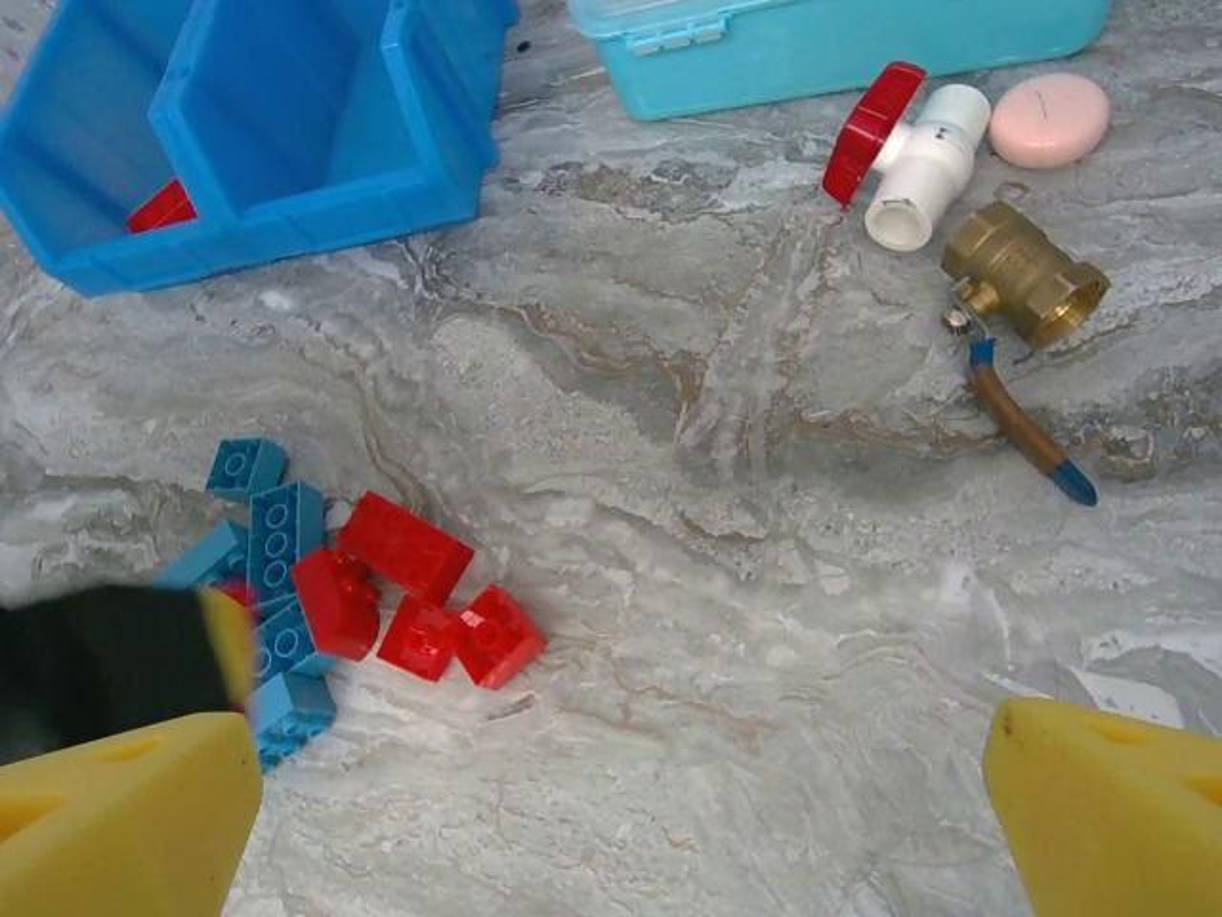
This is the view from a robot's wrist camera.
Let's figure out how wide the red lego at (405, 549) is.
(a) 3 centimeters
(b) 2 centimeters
a

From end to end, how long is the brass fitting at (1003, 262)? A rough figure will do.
6 centimeters

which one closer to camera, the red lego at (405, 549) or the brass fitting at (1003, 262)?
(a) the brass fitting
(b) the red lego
a

